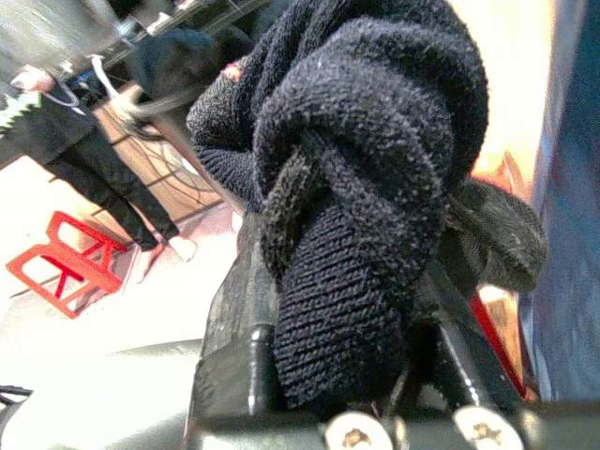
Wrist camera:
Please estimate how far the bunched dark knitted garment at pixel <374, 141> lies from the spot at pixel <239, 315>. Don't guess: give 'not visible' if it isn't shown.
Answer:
approximately 3.5 cm
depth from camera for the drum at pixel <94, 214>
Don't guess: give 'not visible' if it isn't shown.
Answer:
not visible
